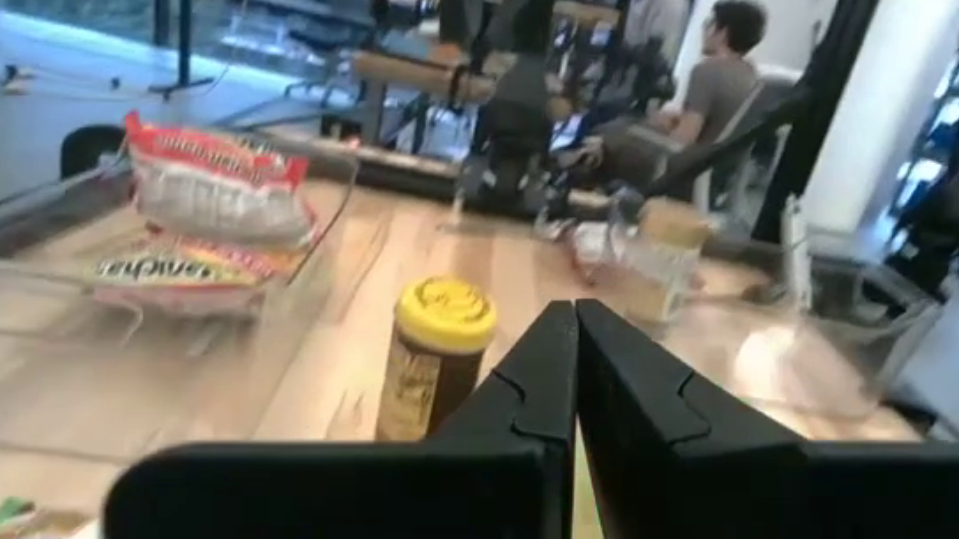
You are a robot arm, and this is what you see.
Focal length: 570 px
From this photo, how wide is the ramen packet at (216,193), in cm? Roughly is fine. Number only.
7

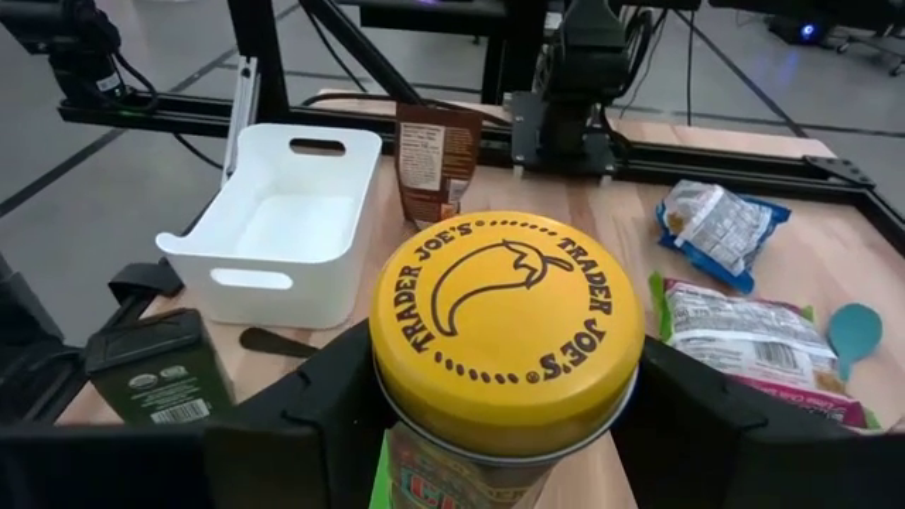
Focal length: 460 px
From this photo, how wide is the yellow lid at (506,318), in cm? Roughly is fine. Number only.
4

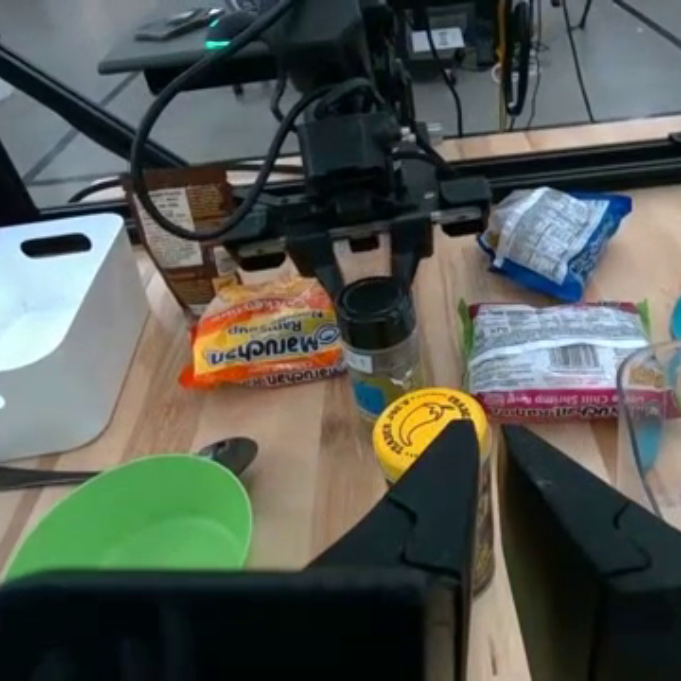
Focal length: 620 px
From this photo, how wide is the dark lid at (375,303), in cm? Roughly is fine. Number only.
4

